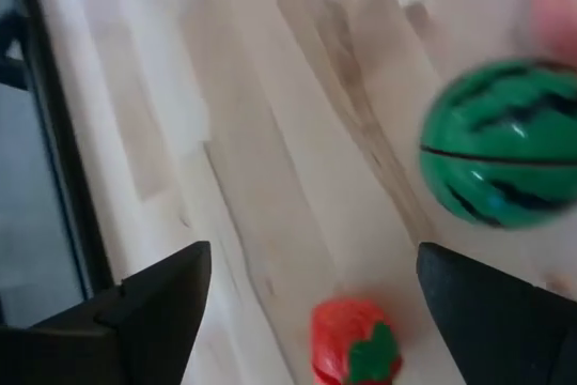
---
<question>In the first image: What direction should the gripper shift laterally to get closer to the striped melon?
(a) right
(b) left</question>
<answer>a</answer>
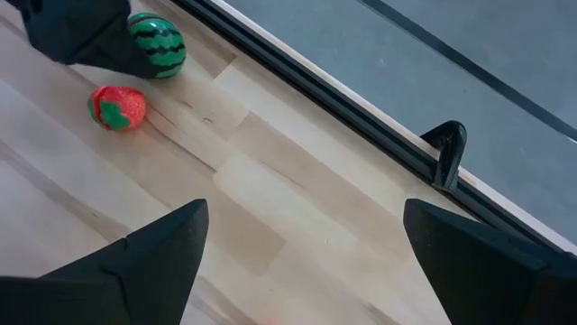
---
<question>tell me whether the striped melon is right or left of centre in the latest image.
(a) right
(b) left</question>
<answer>b</answer>
